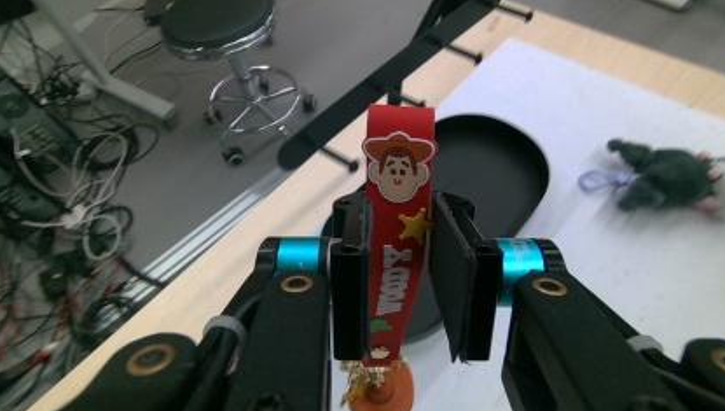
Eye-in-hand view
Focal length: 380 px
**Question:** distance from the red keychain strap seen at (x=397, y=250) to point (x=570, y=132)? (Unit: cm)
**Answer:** Approx. 47.0 cm

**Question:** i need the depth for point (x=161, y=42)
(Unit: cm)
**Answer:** Approx. 169.6 cm

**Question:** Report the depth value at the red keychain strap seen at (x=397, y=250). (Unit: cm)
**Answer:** Approx. 10.5 cm

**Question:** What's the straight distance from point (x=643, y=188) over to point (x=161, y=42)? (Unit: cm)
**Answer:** Approx. 191.6 cm

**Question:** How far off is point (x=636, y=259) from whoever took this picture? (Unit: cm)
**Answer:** Approx. 38.1 cm

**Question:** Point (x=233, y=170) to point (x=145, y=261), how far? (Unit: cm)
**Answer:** Approx. 38.3 cm

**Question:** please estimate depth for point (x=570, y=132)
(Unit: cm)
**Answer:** Approx. 48.3 cm

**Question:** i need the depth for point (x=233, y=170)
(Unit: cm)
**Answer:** Approx. 126.6 cm

